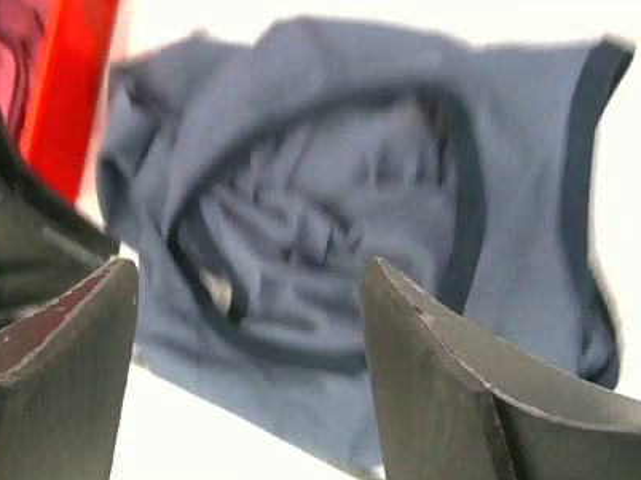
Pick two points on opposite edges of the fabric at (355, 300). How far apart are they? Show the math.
Actual size: about 27.7 cm
Edge pixels: (349, 466), (367, 24)
Size in the image = sqrt((367 - 349)^2 + (466 - 24)^2) = 442 px
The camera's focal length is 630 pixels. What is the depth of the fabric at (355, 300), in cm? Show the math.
Distance = focal length * actual size / size in the image = 630 * 27.7 / 442 = 39.5 cm
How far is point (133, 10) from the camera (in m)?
0.573
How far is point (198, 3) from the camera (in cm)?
52.4
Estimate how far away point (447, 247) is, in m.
0.340
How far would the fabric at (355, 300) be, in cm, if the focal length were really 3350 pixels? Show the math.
Distance = focal length * actual size / size in the image = 3350 * 27.7 / 442 = 209.9 cm
